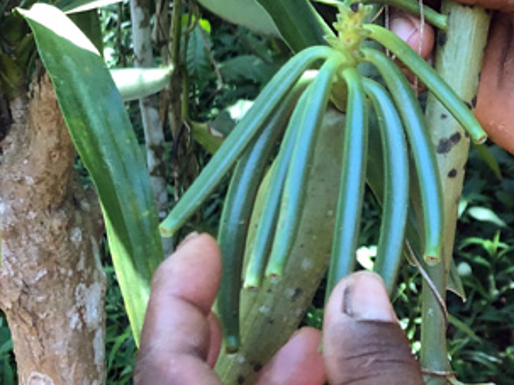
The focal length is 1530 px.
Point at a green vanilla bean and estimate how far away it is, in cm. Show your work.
Pixel: (243, 223)
Edges: (224, 348), (287, 99)
Apparent span = sqrt((287 - 224)**2 + (348 - 99)**2) = 257 px
Real span ~ 9.9 cm
Distance = focal length * real span / apparent span = 1530 * 9.9 / 257 = 58.9 cm
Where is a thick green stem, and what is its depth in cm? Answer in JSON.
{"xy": [462, 82], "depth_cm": 65.1}
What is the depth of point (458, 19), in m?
0.689
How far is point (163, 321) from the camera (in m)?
0.595
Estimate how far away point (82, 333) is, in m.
0.738
